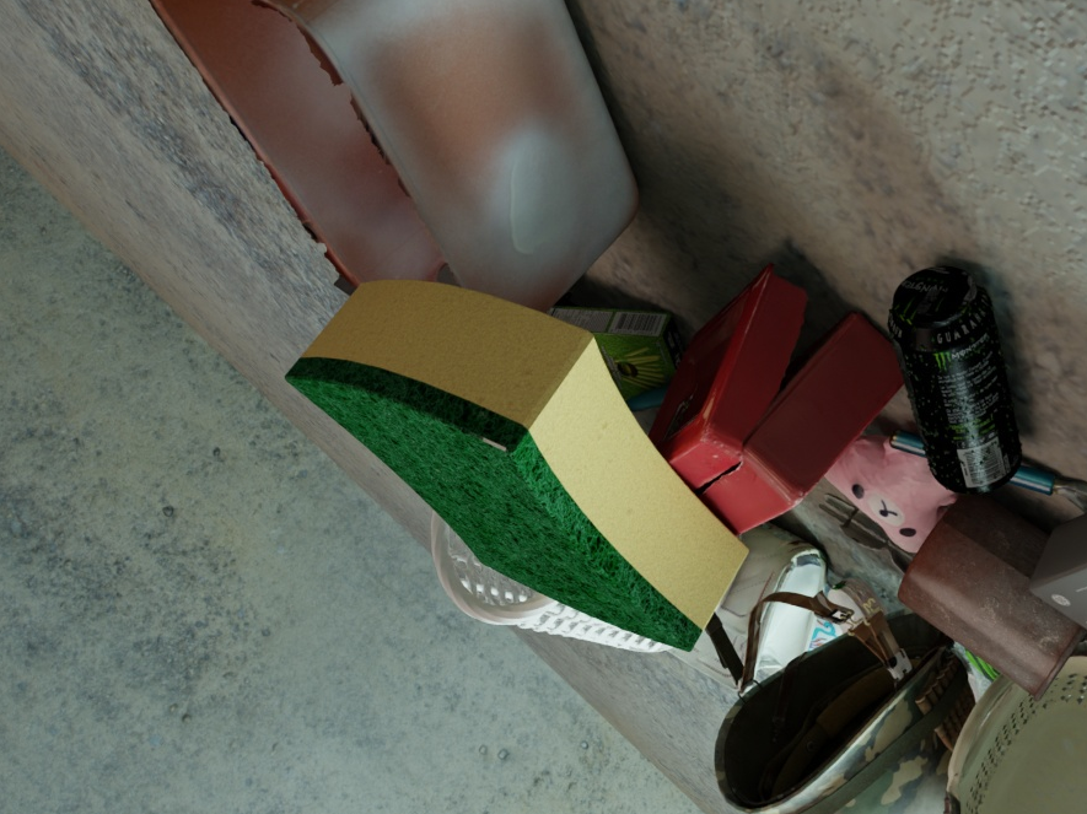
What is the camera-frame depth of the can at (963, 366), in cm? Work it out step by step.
Edge pixels: (928, 267), (985, 493)
Real size across the view: about 12.4 cm
Size in the image = sqrt((985 - 928)^2 + (493 - 267)^2) = 233 px
Focal length: about 1130 px
Distance from the camera = focal length * real size / size in the image = 1130 * 12.4 / 233 = 60.1 cm
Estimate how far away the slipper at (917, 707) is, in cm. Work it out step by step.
Edge pixels: (857, 580), (857, 807)
Real size across the view: about 19.5 cm
Size in the image = 807 - 580 = 227 px
Distance from the camera = focal length * real size / size in the image = 1130 * 19.5 / 227 = 97.1 cm
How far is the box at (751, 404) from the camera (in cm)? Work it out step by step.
Edge pixels: (863, 313), (698, 495)
Real size across the view: about 15.3 cm
Size in the image = sqrt((863 - 698)^2 + (495 - 313)^2) = 246 px
Distance from the camera = focal length * real size / size in the image = 1130 * 15.3 / 246 = 70.3 cm
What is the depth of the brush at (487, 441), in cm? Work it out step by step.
Edge pixels: (359, 287), (712, 617)
Real size across the view: about 29.1 cm
Size in the image = sqrt((712 - 359)^2 + (617 - 287)^2) = 483 px
Distance from the camera = focal length * real size / size in the image = 1130 * 29.1 / 483 = 68.1 cm
